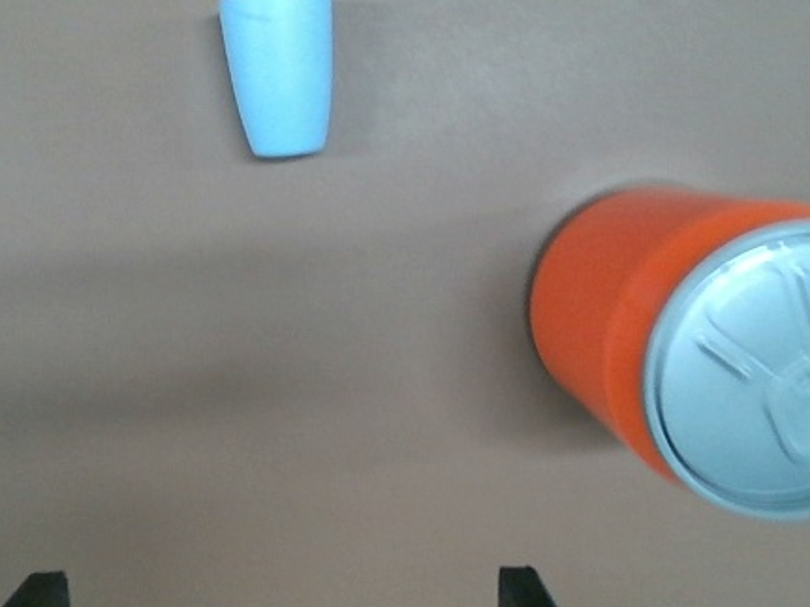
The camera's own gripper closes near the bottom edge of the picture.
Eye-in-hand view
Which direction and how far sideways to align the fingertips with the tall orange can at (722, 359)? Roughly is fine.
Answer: 22 centimeters to the right
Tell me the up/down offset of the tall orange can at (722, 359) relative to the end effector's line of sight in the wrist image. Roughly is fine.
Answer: 1 centimeter up
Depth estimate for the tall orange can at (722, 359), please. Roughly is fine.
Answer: 38 centimeters
